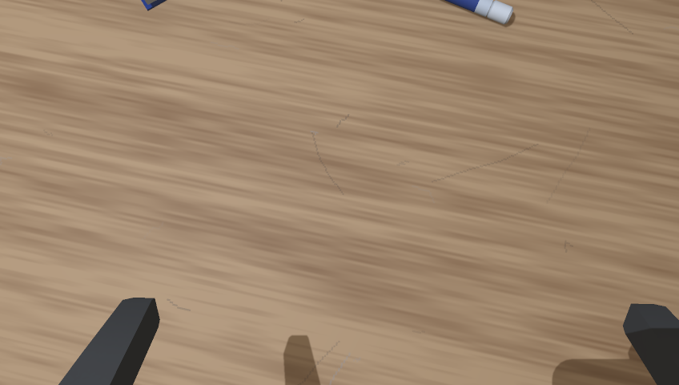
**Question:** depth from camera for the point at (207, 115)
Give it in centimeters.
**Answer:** approximately 22.5 cm

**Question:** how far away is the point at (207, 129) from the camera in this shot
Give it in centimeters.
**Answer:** approximately 22.4 cm

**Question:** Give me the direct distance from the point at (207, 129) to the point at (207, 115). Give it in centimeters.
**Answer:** approximately 0.7 cm

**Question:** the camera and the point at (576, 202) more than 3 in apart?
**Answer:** yes

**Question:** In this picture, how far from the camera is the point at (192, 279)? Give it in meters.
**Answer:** approximately 0.210 m

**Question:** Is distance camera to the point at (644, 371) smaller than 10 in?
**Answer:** yes

